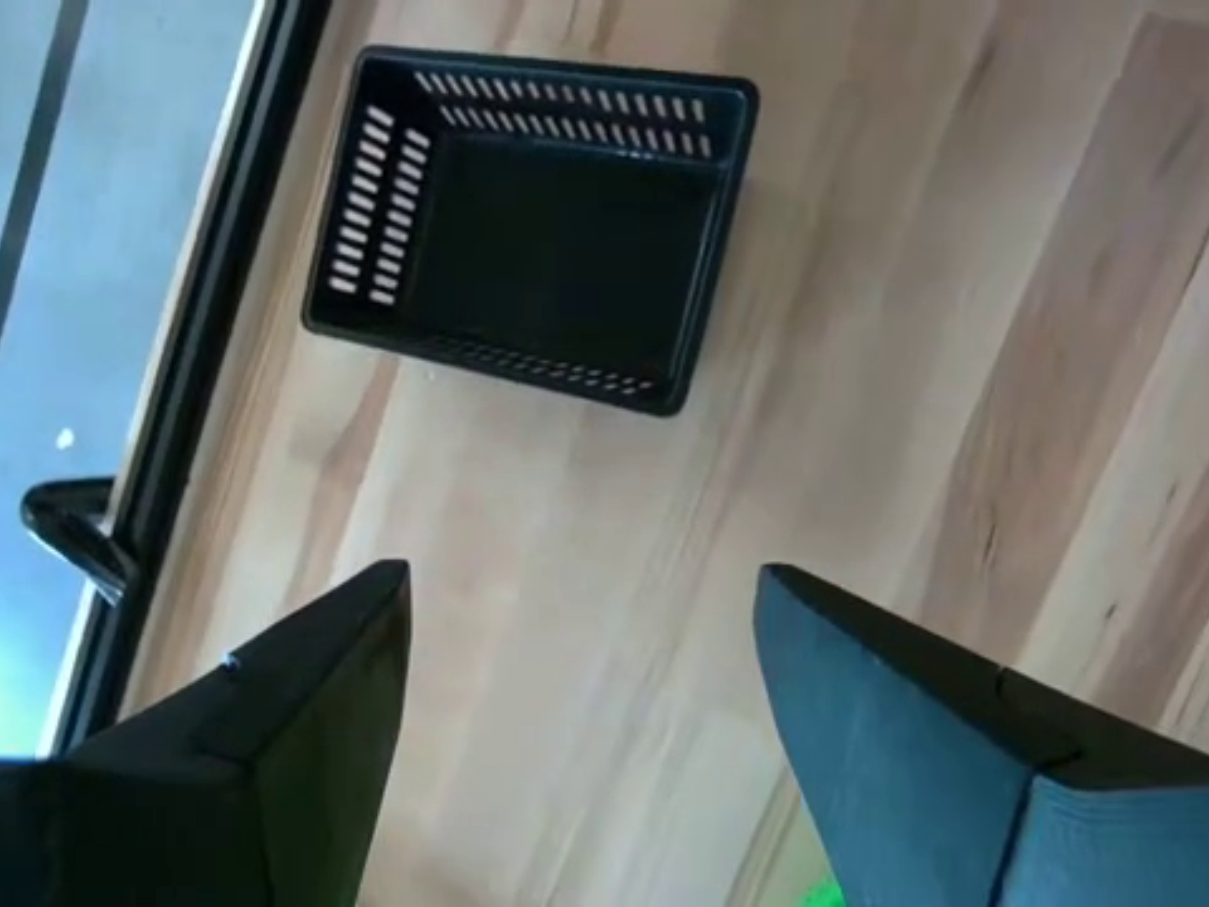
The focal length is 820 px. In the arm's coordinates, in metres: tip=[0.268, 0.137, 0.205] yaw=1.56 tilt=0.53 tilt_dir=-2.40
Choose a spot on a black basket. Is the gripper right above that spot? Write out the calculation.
Black basket: pixel (537, 177)
Spot straight below the gripper: (768, 527)
Gap right in the image ≈ -0.092 m
Gap up in the image ≈ 0.148 m
Image right, in the arm's axes = (cos(yaw), sin(yaw)) = (cos(1.56), sin(1.56)) = (0.011, 1.000)
Image up, in the arm's axes = (-sin(yaw), cos(yaw)) = (-1.000, 0.011)
Move = gap right · image right + gap up · image up = -0.092 · (0.011, 1.000) + 0.148 · (-1.000, 0.011) = (-0.149, -0.090) m
Goal = tip + move = (0.268, 0.137) + (-0.149, -0.090) = (0.119, 0.047) m
Distance to move = √((-0.149)² + (-0.090)²) = 0.174 m
Lined up (within 0.02 m)? 0.174 ≥ 0.02, so no
